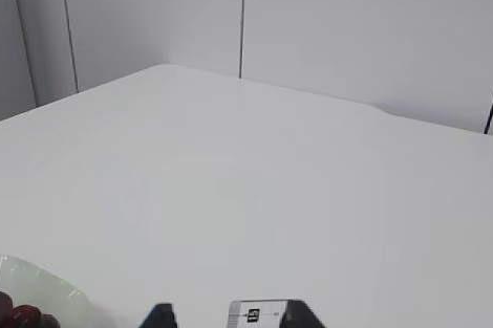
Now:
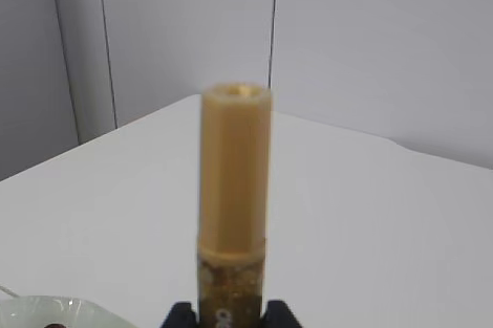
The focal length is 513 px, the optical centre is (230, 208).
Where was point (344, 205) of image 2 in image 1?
[322, 168]
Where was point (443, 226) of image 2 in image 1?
[430, 188]
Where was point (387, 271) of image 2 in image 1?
[370, 233]
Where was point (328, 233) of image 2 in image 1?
[305, 194]
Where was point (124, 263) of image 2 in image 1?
[71, 226]
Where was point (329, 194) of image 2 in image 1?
[306, 157]
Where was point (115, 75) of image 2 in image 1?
[78, 47]
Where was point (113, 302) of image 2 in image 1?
[54, 266]
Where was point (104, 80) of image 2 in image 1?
[66, 52]
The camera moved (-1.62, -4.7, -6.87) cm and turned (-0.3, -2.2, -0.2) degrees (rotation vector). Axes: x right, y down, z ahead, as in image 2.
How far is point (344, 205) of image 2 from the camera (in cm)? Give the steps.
Same point in image 1: (322, 168)
Lens distortion: small
Without the rotation = (322, 168) rotated by (0.3, 2.2, 0.2) degrees = (343, 165)
Disparity in y = 165 - 205 = -40 px
Pixels from centre = 165 - 208 = -43 px
Depth = (focal length * move down - pixels from centre * move ahead) / disparity = (513 * (-4.7) - (-43) * (-6.87)) / (-40) = (-2411.1 - 295.41) / (-40) = -2706.51 / (-40) = 67.7 cm
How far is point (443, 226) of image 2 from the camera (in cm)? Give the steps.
Same point in image 1: (430, 188)
Lens distortion: small
Without the rotation = (430, 188) rotated by (0.3, 2.2, 0.2) degrees = (453, 186)
Disparity in y = 186 - 226 = -40 px
Pixels from centre = 186 - 208 = -22 px
Depth = (focal length * move down - pixels from centre * move ahead) / disparity = (513 * (-4.7) - (-22) * (-6.87)) / (-40) = (-2411.1 - 151.14) / (-40) = -2562.24 / (-40) = 64.1 cm
